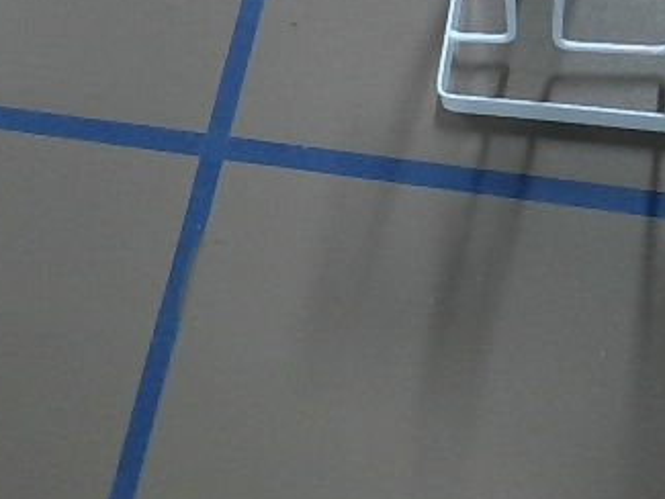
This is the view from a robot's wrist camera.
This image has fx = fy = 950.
Question: What distance separates point (43, 467) from the camera, in centimetres? Round it.
Answer: The camera is 37 centimeters from point (43, 467).

Question: What's the camera depth reading for point (162, 54), in centimetres? Round it.
Answer: About 40 centimeters.

Question: Judge whether point (307, 250) lies more than 20 centimeters away from the camera. True or false?
Answer: True.

